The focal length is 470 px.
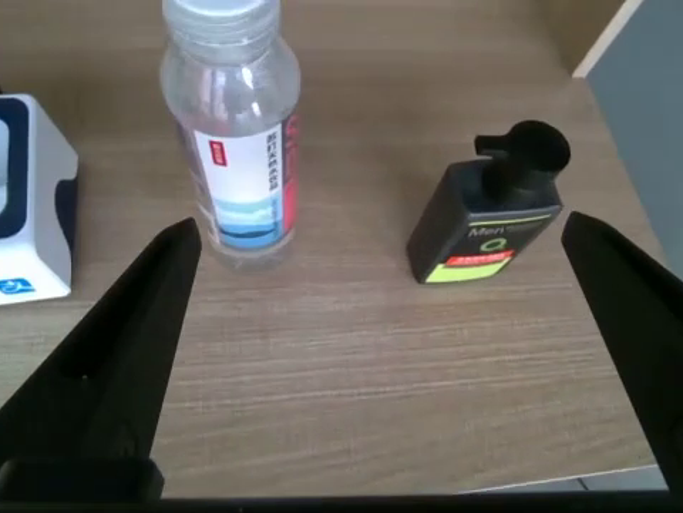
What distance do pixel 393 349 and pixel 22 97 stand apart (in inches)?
10.96

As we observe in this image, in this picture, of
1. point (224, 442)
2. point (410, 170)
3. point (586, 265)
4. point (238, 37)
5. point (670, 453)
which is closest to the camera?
point (670, 453)

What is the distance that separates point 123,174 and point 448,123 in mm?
265

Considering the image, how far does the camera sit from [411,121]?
1.299 feet

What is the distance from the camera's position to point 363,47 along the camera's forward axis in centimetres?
42.7

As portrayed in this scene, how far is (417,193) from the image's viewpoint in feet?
1.203

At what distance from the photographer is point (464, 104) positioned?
16.21 inches

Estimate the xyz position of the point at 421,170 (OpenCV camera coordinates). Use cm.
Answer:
(6.5, -7.0, 37.7)

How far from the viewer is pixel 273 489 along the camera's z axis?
268mm

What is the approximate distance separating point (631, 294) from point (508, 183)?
0.470ft

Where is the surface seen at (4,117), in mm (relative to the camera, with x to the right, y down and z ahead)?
(-198, -82, 272)

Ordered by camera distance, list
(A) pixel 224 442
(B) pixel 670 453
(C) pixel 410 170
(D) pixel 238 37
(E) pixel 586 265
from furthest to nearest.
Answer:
(C) pixel 410 170 > (A) pixel 224 442 > (D) pixel 238 37 > (E) pixel 586 265 > (B) pixel 670 453

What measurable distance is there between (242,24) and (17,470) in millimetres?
137

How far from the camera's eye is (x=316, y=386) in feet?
0.970

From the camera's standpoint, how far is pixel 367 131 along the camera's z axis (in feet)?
1.266

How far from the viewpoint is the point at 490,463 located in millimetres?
288

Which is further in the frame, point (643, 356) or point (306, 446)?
point (306, 446)

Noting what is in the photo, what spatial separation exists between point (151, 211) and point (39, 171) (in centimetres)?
7.6

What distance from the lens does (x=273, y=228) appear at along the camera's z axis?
265mm

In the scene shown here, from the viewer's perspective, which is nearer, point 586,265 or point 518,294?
point 586,265

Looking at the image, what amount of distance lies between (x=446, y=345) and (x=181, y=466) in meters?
0.181

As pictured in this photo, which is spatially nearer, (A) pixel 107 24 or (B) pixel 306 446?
(B) pixel 306 446

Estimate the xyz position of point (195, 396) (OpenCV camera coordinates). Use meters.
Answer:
(-0.089, 0.086, 0.285)
